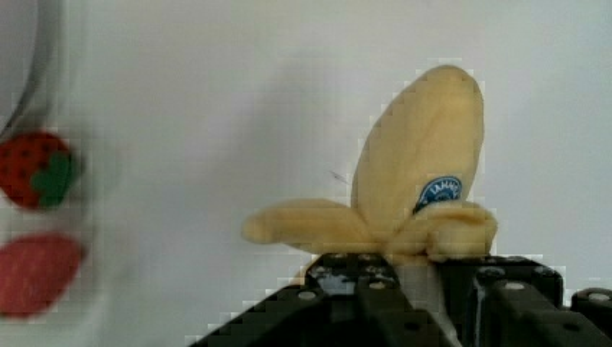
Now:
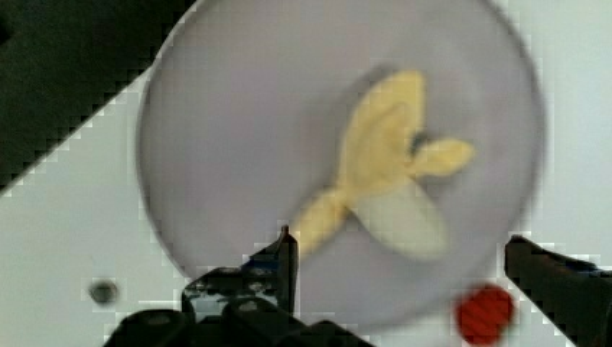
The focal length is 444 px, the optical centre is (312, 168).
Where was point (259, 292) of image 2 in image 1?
on the gripper
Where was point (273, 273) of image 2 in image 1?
on the gripper
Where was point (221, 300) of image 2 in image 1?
on the gripper
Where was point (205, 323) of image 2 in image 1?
on the gripper
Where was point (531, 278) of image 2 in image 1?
on the gripper
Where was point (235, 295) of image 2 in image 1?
on the gripper
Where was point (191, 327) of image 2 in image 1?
on the gripper
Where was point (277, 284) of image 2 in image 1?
on the gripper
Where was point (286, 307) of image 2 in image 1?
on the gripper
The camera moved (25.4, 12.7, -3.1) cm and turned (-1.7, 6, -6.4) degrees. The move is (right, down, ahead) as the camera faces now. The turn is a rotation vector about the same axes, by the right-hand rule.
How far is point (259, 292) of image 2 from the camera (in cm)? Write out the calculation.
In image 1: it moves with the camera, so can't triangulate
Depth by eye ≈ 11.2 cm
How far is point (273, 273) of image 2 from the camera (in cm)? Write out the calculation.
In image 1: it moves with the camera, so can't triangulate
Depth by eye ≈ 12.3 cm
